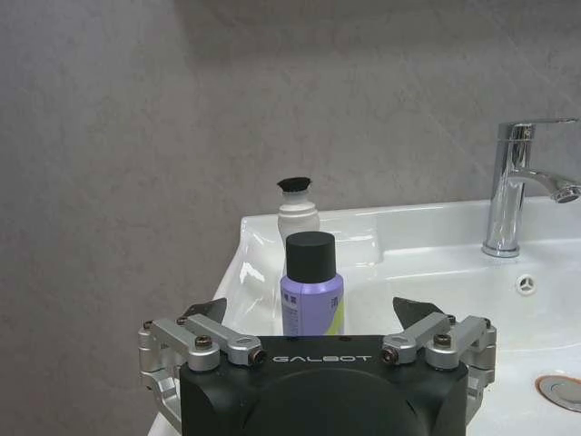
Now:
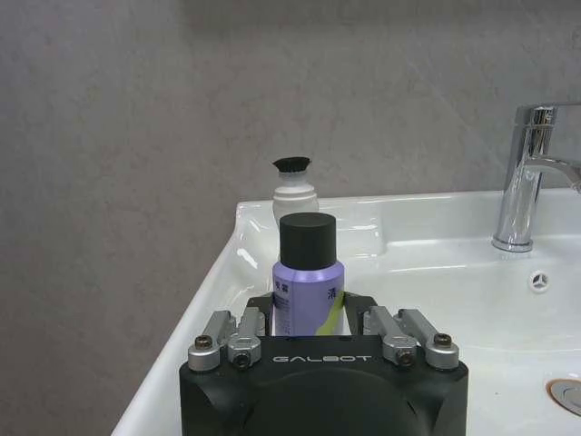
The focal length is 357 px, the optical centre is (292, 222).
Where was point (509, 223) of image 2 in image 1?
[497, 230]
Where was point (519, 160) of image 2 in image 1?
[503, 172]
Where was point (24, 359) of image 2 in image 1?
[37, 372]
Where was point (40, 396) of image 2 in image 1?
[52, 408]
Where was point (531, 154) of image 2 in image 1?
[514, 166]
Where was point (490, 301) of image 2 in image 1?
[481, 304]
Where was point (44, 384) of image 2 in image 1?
[57, 397]
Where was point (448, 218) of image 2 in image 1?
[440, 227]
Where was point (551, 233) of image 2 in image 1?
[537, 239]
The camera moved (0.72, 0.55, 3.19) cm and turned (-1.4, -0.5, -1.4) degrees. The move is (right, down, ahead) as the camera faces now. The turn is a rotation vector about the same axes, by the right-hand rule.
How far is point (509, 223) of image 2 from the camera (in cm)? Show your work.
Match in image 1: (497, 230)
Lens distortion: small
With the camera's turn undone = (497, 230) rotated by (1.4, 0.5, 1.4) degrees = (501, 226)
Parallax in x = 501 - 509 = -8 px, too small to triangulate
Depth ≈ 48.5 cm
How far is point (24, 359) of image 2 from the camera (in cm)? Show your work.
Match in image 1: (37, 372)
Lens distortion: small
With the camera's turn undone = (37, 372) rotated by (1.4, 0.5, 1.4) degrees = (41, 355)
Parallax in x = 41 - 24 = 17 px
Pixels from centre = 41 - 292 = -251 px
Depth = (focal length × move right - pixels from centre × move ahead) / parallax = (357 × 0.72 - (-251) × 3.19) / 17 = (257.04 - (-800.69)) / 17 = 1057.73 / 17 = 62.2 cm
